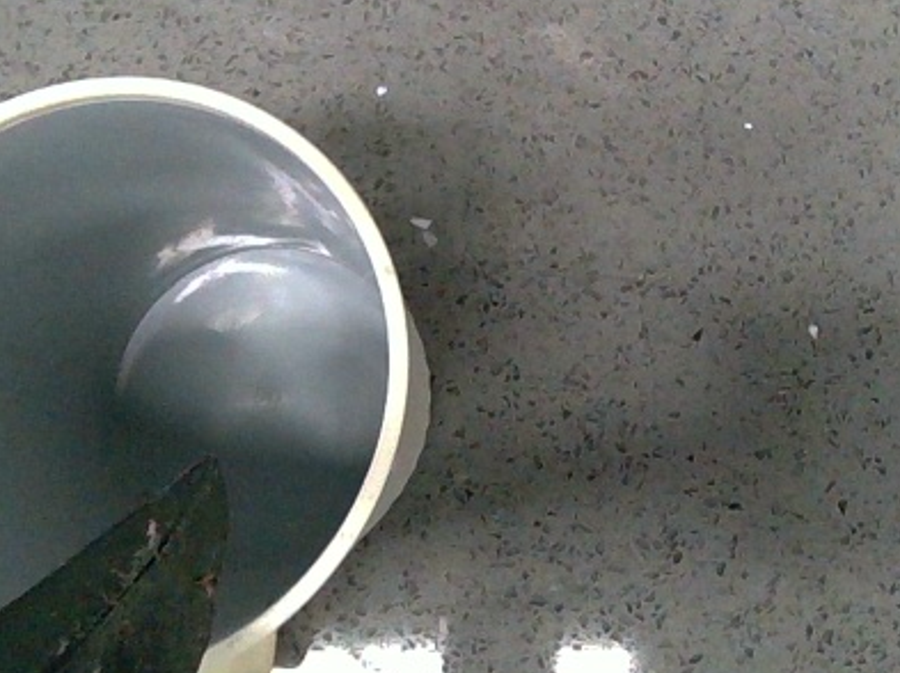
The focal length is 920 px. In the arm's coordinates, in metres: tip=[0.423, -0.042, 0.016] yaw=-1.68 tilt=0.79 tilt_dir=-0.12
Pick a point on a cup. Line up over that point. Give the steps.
Cup: at (97, 383)
Spot straight below the gripper: (535, 506)
Gap right in the image: about -0.098 m
Gap up in the image: about 0.024 m
Image right, in the arm's axes = (cos(yaw), sin(yaw)) = (cos(-1.68), sin(-1.68)) = (-0.109, -0.994)
Image up, in the arm's axes = (-sin(yaw), cos(yaw)) = (0.994, -0.109)
Move = gap right * image right + gap up * image up = -0.098 * (-0.109, -0.994) + 0.024 * (0.994, -0.109) = (0.035, 0.095) m
Target = tip + move = (0.423, -0.042) + (0.035, 0.095) = (0.458, 0.053) m
Distance to move = sqrt(0.035^2 + 0.095^2) = 0.101 m
Lined up already (within 0.02 m)? 0.101 >= 0.02, so no
